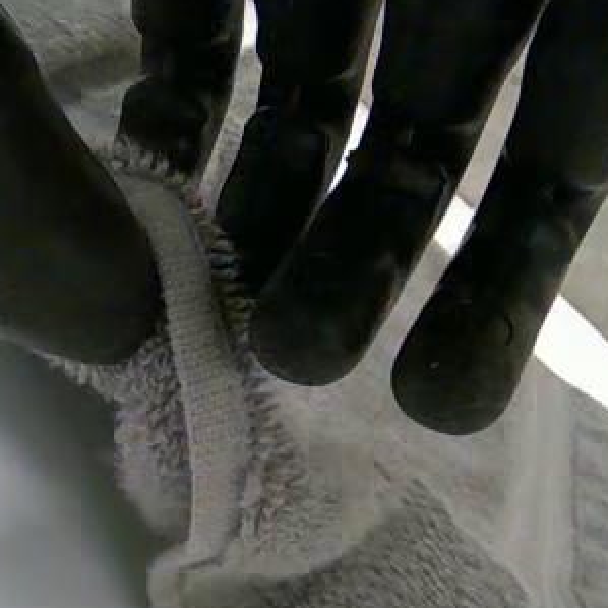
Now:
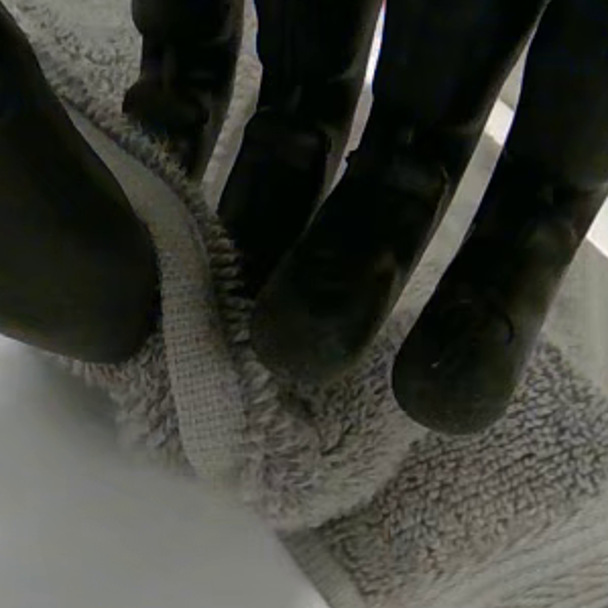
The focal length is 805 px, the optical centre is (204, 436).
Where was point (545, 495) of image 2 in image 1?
out of view
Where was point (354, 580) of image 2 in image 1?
out of view
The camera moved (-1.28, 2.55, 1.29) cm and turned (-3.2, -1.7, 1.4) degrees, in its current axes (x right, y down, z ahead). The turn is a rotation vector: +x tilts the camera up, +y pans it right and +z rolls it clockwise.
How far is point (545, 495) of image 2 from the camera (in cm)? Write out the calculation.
Match in image 1: out of view, so can't triangulate
Depth by eye ≈ 16.9 cm
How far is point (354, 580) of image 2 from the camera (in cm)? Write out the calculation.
Match in image 1: out of view, so can't triangulate
Depth by eye ≈ 15.4 cm
